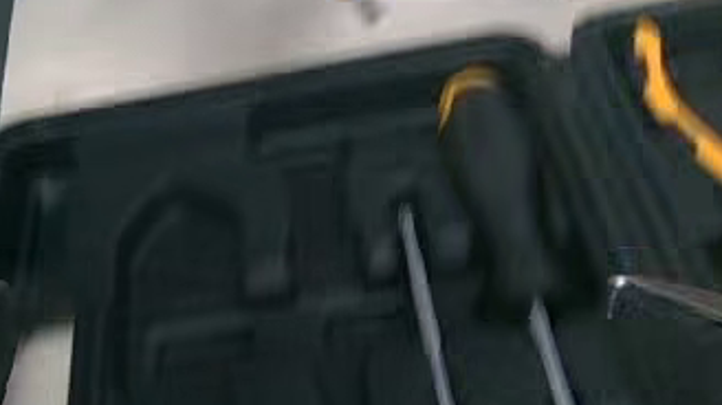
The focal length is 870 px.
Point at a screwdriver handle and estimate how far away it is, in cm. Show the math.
Location: (487, 148)
Edge pixels: (463, 201), (533, 175)
Size in pixels = sqrt((533 - 463)^2 + (201 - 175)^2) = 75 px
Physical size: about 2.1 cm
Depth = focal length * physical size / size in pixels = 870 * 2.1 / 75 = 24.4 cm
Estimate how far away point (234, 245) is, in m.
0.263
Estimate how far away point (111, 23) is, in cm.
36.9
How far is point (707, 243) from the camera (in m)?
0.222
